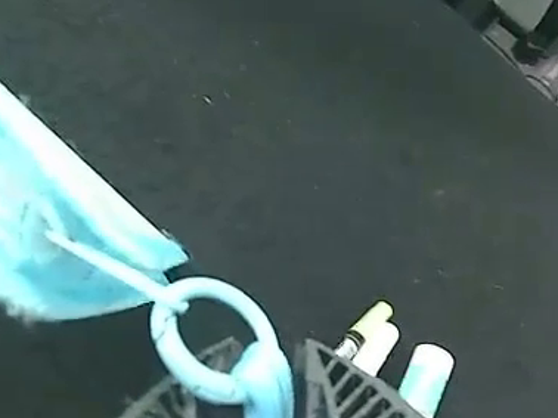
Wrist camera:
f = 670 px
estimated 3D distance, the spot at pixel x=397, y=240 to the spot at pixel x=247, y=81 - 4.7 inches
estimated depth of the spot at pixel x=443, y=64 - 16.9 inches
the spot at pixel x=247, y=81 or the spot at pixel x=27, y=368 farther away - The spot at pixel x=247, y=81
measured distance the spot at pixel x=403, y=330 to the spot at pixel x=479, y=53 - 8.2 inches
